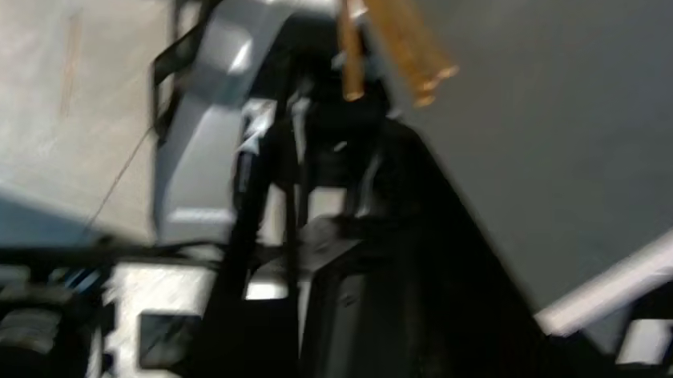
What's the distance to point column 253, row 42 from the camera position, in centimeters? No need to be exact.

Approximately 65 centimeters.

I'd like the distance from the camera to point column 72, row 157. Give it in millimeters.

Approximately 1064 millimeters.

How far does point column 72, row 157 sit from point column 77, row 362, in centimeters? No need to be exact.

Approximately 82 centimeters.

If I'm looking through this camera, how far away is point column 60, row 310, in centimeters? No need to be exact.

Approximately 37 centimeters.

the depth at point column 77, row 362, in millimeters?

Approximately 367 millimeters.

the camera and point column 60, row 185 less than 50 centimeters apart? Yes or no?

No.

